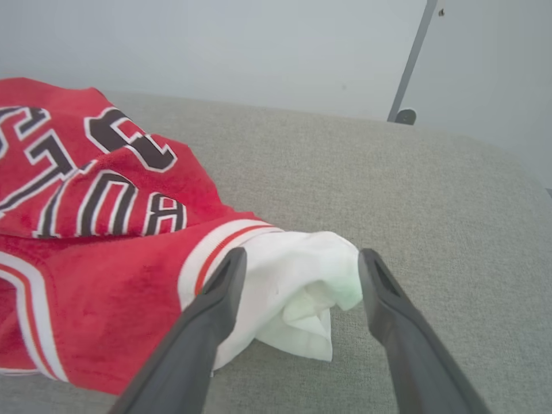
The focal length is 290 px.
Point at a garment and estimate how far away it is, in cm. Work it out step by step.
Location: (87, 230)
Edge pixels: (113, 393), (159, 136)
Span in pixels = sqrt((159 - 113)**2 + (393 - 136)**2) = 261 px
Physical span ~ 15.6 cm
Distance from the camera = focal length * physical span / span in pixels = 290 * 15.6 / 261 = 17.3 cm
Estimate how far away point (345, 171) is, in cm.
30.7
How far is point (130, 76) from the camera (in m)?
0.543
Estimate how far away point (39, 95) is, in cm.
21.2
